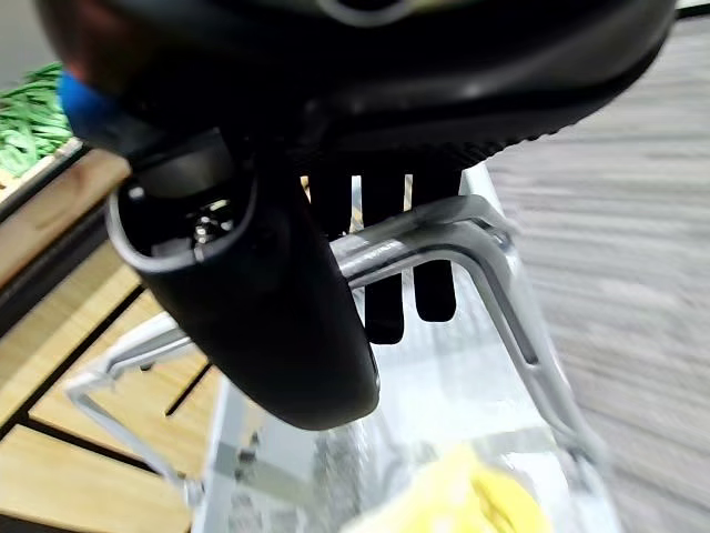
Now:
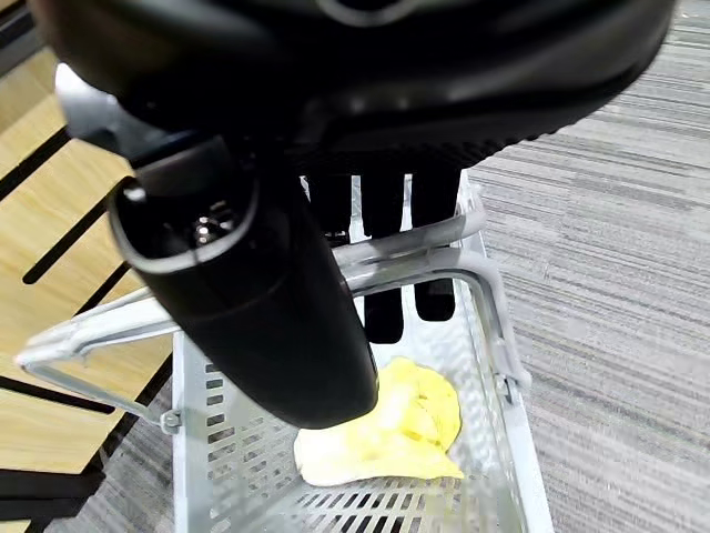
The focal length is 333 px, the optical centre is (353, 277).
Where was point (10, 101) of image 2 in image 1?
hidden
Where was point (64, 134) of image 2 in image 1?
hidden
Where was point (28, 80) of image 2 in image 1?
hidden
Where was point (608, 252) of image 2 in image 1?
out of view
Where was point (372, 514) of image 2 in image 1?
out of view
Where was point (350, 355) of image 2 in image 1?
on the gripper
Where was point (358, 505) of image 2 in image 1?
out of view
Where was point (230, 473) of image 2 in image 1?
out of view
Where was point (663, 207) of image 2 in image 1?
out of view
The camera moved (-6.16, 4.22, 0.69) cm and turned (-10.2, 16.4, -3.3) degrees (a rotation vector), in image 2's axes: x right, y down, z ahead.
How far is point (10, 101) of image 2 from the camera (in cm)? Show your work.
Match in image 1: hidden, so can't triangulate
Depth: about 34.5 cm
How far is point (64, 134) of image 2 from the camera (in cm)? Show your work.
Match in image 1: hidden, so can't triangulate
Depth: about 40.4 cm
